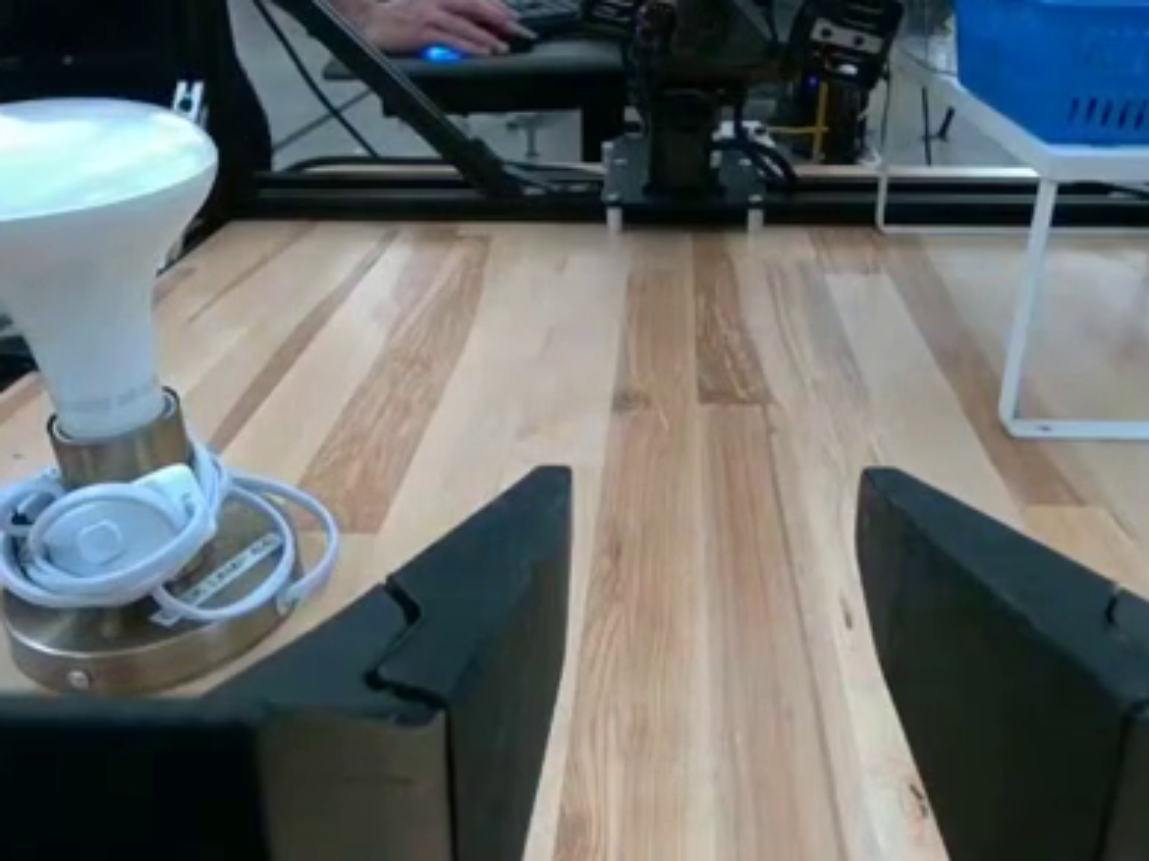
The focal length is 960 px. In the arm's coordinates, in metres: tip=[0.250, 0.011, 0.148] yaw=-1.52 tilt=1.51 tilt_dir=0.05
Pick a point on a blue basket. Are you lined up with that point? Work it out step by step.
Blue basket: at (1112, 54)
Spot straight below the gripper: below the picture
Offset right in the picture: about 0.185 m
Offset up in the picture: about 0.306 m
Picture right, in the arm's axes = (cos(yaw), sin(yaw)) = (cos(-1.52), sin(-1.52)) = (0.051, -0.999)
Picture up, in the arm's axes = (-sin(yaw), cos(yaw)) = (0.999, 0.051)
Move = offset right * picture right + offset up * picture up = 0.185 * (0.051, -0.999) + 0.306 * (0.999, 0.051) = (0.315, -0.169) m
New position = tip + move = (0.250, 0.011) + (0.315, -0.169) = (0.565, -0.158) m
Distance to move = sqrt(0.315^2 + (-0.169)^2) = 0.357 m
Lined up (within 0.02 m)? 0.357 >= 0.02, so no
